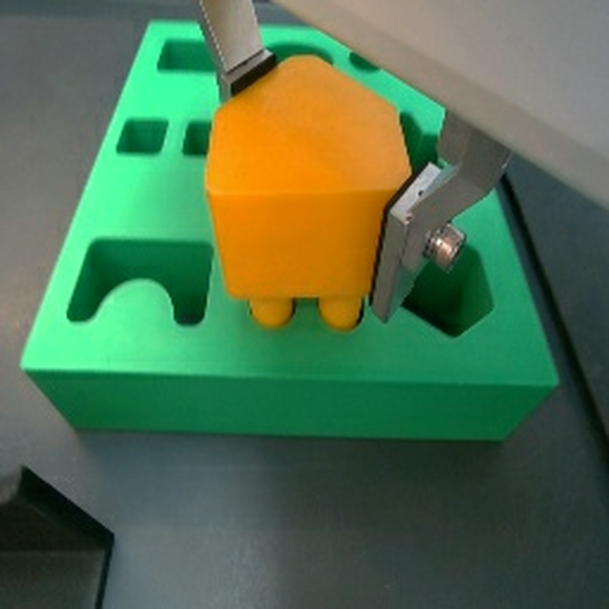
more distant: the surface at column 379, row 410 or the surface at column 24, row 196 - The surface at column 24, row 196.
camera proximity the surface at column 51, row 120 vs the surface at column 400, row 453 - The surface at column 400, row 453.
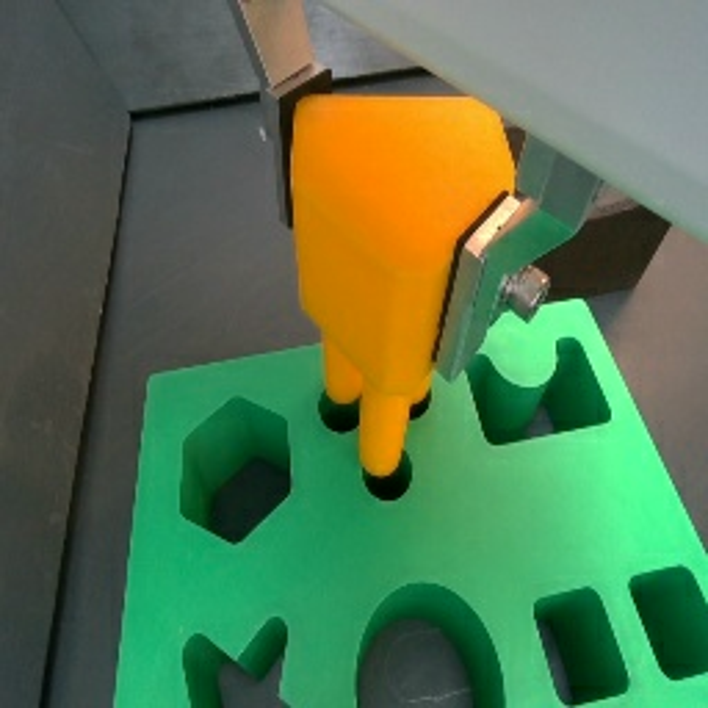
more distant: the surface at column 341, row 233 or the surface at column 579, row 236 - The surface at column 579, row 236.
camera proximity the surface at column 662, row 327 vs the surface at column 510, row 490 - The surface at column 510, row 490.
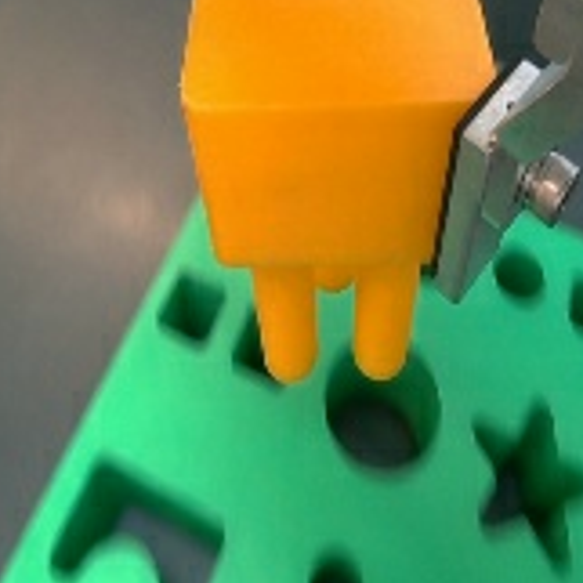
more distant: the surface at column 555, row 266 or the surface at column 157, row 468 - The surface at column 555, row 266.
